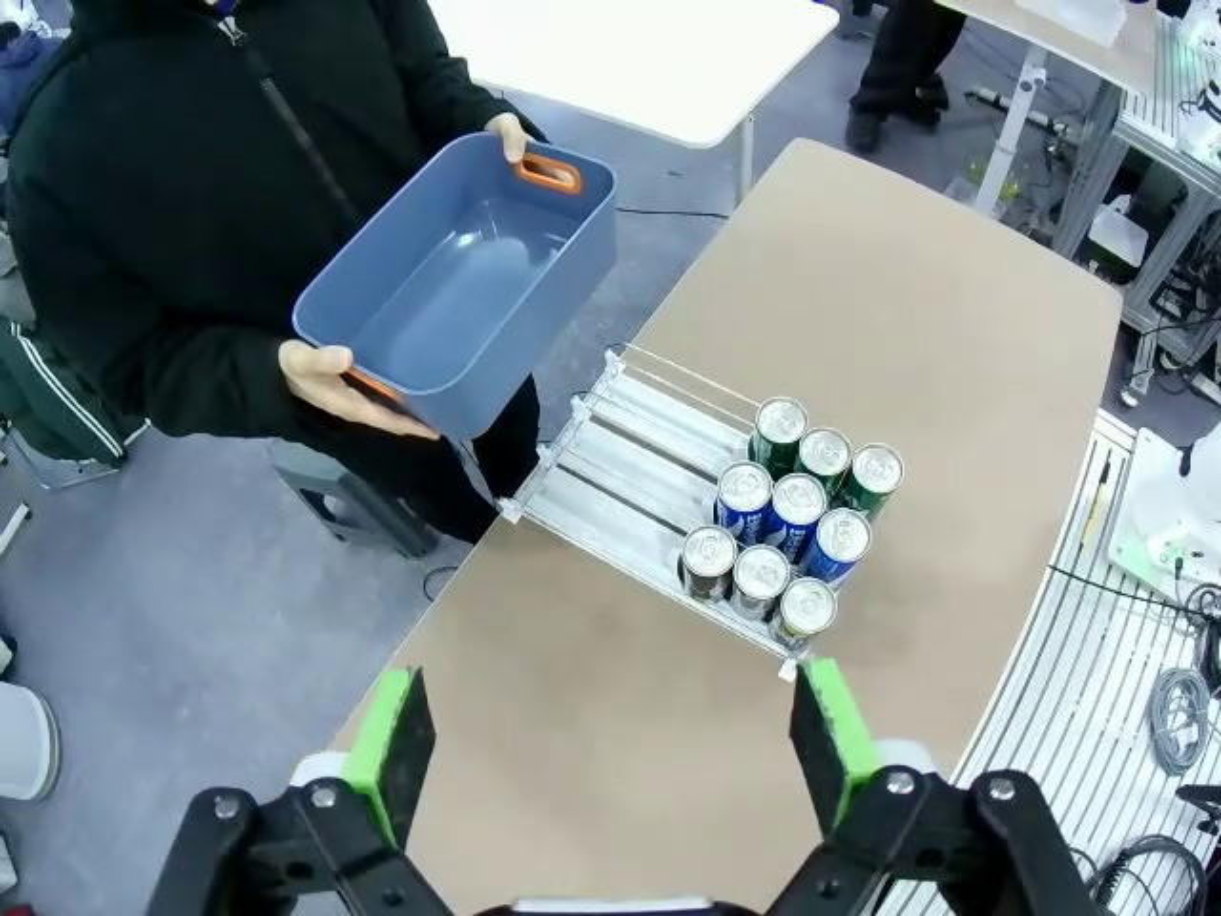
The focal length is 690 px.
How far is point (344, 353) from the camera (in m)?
0.514
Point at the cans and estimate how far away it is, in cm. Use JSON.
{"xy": [792, 525], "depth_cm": 62.2}
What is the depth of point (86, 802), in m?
1.499
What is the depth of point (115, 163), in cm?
43.6
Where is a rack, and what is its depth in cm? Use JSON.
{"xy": [620, 445], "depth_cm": 82.0}
